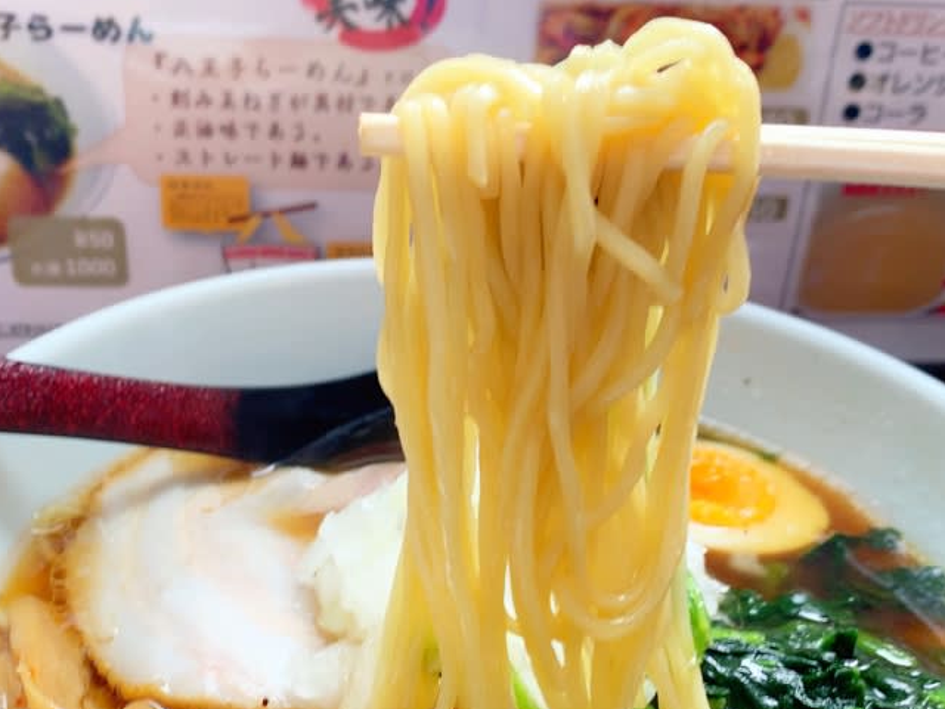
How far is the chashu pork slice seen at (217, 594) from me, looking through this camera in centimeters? 32.1 centimeters
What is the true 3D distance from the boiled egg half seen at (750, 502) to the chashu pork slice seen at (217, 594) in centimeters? 12.2 centimeters
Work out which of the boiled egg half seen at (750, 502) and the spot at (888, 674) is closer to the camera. the spot at (888, 674)
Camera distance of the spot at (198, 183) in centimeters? 36.9 centimeters
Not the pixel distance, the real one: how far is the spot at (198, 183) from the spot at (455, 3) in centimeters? 7.3 centimeters
